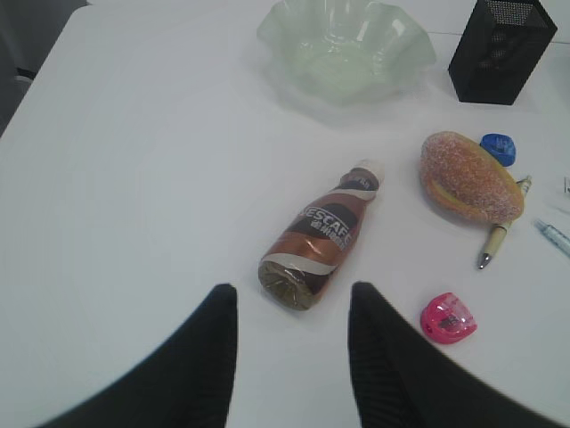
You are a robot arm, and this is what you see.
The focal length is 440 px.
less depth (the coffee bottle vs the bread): coffee bottle
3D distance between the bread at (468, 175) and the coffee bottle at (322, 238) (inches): 6.3
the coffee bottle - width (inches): 2.2
